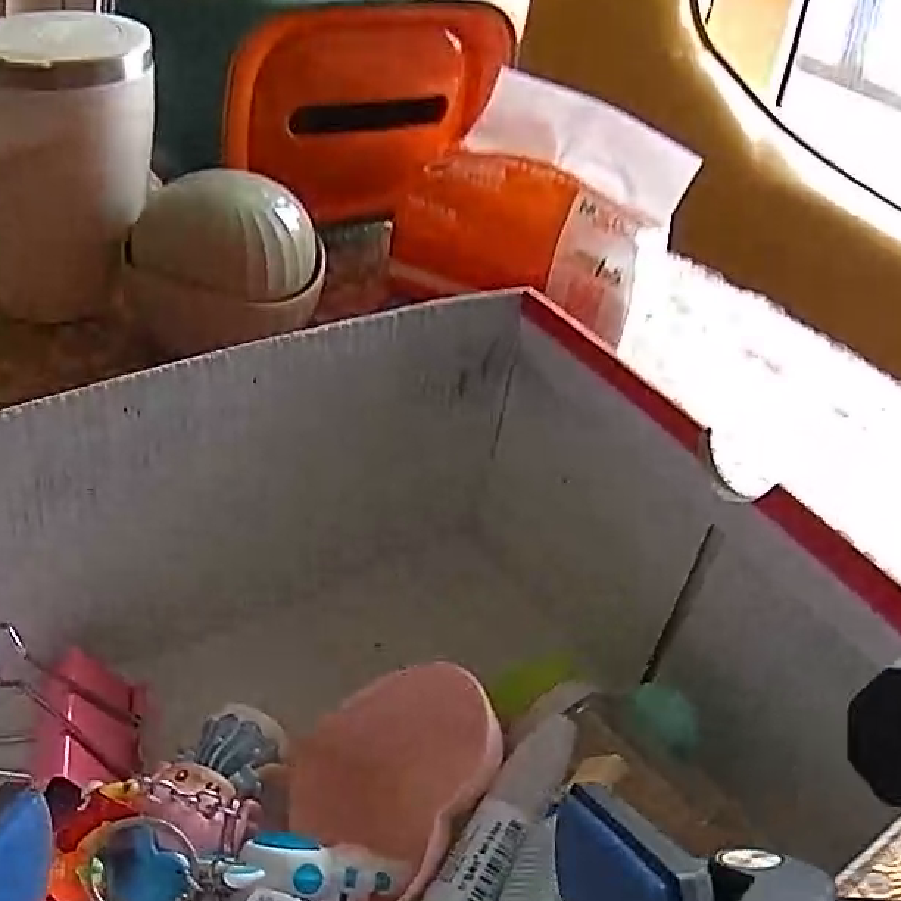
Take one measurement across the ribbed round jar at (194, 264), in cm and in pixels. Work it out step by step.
Actual span ~ 8.6 cm
Endpoints: (122, 282), (316, 234)
Span in pixels = sqrt((316 - 122)**2 + (282 - 234)**2) = 200 px
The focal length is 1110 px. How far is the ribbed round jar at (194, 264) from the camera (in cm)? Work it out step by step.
Distance = focal length * actual span / span in pixels = 1110 * 8.6 / 200 = 47.7 cm
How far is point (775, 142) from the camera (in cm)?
92.5
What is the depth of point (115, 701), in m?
0.333
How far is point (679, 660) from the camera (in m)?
0.341
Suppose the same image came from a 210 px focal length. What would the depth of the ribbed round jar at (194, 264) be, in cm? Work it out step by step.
Distance = focal length * actual span / span in pixels = 210 * 8.6 / 200 = 9.0 cm
